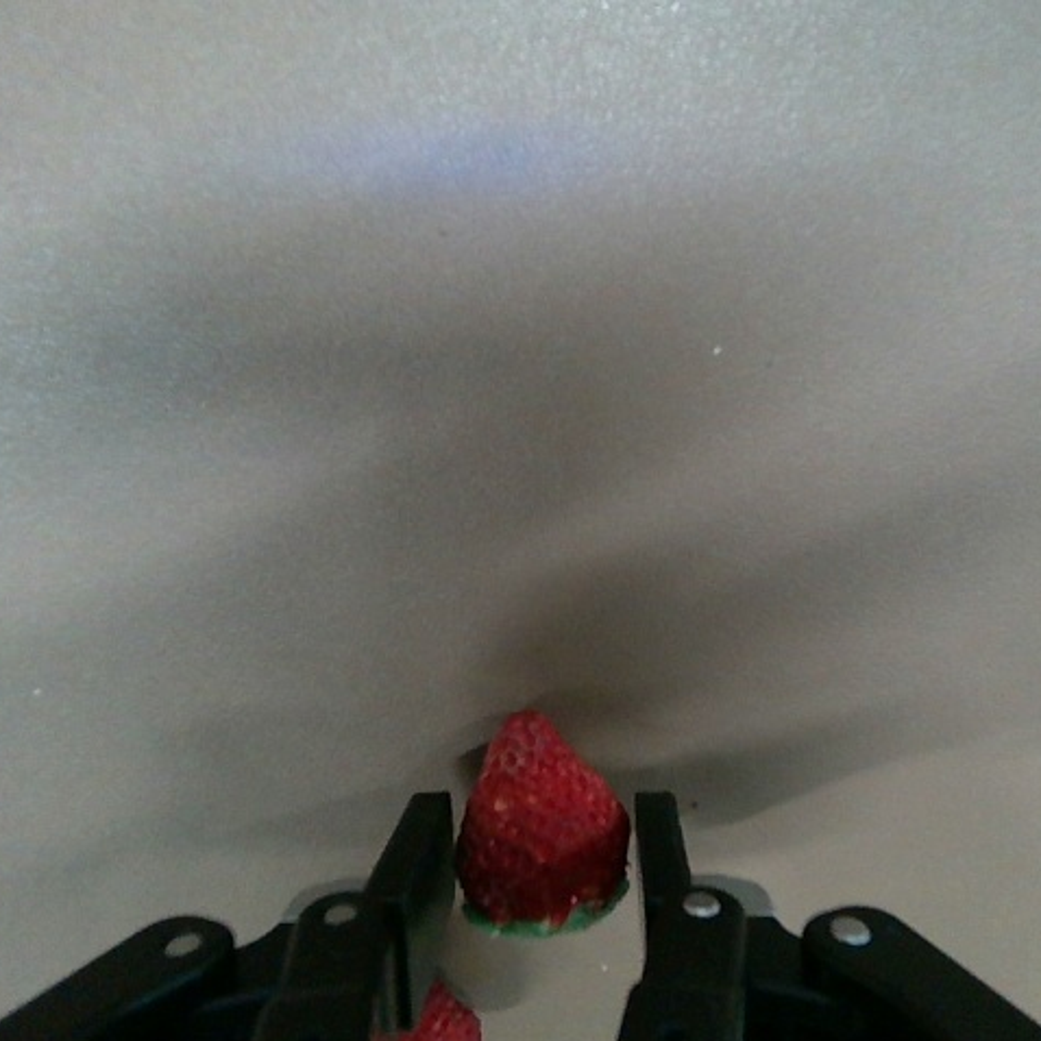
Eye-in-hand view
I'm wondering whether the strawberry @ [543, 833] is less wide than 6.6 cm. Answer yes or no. Yes.
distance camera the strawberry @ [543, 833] 13.7 cm.
